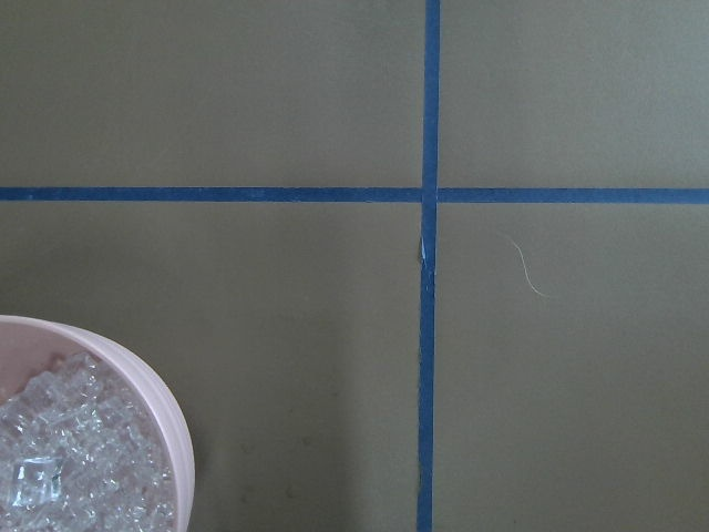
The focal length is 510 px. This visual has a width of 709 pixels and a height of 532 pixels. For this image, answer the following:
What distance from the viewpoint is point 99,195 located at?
37.2 cm

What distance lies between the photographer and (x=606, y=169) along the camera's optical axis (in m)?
0.349

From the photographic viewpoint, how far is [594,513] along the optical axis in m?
0.345

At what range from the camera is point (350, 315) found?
35.8cm

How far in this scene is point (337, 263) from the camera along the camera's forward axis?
360 millimetres

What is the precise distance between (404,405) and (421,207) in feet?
0.450

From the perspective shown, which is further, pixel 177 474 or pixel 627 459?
pixel 627 459

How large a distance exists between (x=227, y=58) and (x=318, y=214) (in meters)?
0.130

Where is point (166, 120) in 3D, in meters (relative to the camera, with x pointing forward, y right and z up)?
(0.369, -0.136, 0.104)

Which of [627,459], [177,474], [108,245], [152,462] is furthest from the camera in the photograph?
[108,245]

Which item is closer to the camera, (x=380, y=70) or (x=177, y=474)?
(x=177, y=474)

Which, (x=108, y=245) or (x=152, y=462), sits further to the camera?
(x=108, y=245)

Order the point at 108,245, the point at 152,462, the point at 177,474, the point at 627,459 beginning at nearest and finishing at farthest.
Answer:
the point at 177,474 < the point at 152,462 < the point at 627,459 < the point at 108,245

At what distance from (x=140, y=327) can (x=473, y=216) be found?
0.817ft

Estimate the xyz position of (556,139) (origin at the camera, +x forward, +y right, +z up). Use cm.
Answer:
(35.1, 13.8, 8.6)

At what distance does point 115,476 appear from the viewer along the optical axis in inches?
12.52

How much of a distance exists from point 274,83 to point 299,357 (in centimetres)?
19.5

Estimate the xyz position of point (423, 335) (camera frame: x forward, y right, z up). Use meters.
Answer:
(0.355, 0.047, -0.049)

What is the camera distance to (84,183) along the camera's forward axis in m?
0.373

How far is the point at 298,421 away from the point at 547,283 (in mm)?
197

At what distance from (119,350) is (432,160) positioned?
0.235 meters

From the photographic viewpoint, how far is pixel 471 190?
13.95 inches

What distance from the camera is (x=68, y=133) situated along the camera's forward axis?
374 millimetres
